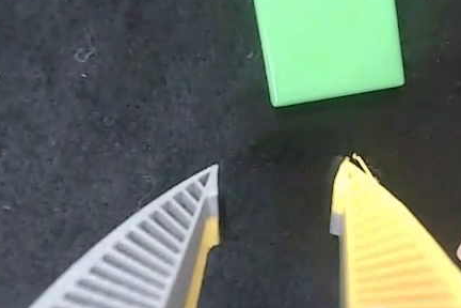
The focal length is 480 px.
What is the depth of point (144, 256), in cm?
9.7
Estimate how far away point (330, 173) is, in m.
0.14
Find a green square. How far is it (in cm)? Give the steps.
Location: (328, 27)
Opposite edges: (259, 39), (397, 16)
Size in pixels = sqrt((397 - 259)^2 + (39 - 16)^2) = 140 px
Physical size: about 3.5 cm
Depth = focal length * physical size / size in pixels = 480 * 3.5 / 140 = 12.0 cm
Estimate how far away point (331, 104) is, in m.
0.14
